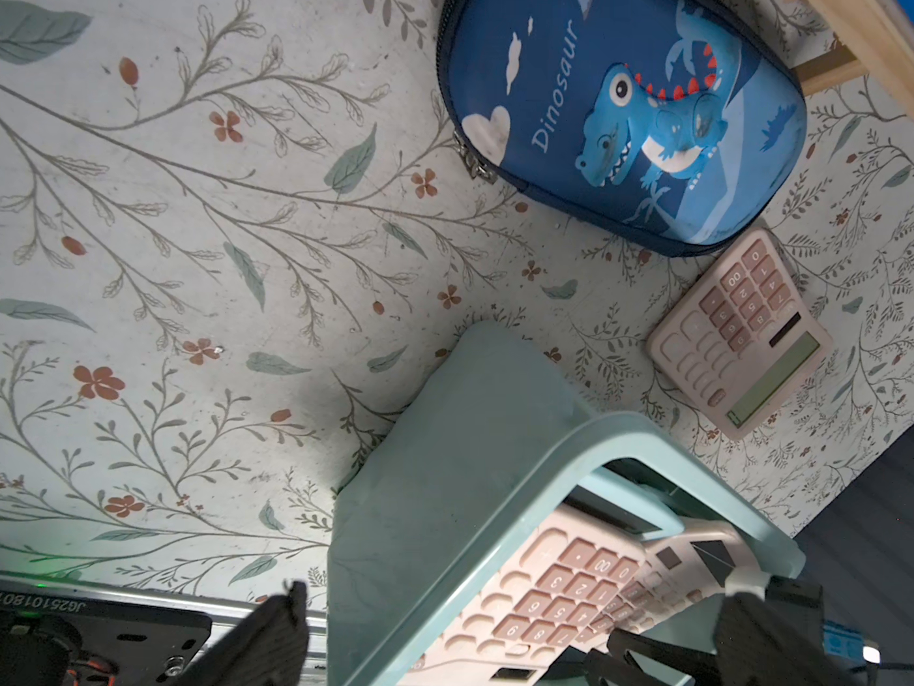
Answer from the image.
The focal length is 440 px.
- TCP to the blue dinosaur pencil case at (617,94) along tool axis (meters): 0.17
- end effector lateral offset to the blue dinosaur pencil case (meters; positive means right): 0.05
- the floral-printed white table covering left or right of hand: left
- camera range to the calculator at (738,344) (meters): 0.36
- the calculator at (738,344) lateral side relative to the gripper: right
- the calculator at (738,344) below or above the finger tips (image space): above
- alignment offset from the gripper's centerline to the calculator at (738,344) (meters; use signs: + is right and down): [0.19, 0.06]
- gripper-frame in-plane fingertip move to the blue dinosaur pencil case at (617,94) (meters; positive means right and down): [0.05, -0.10]
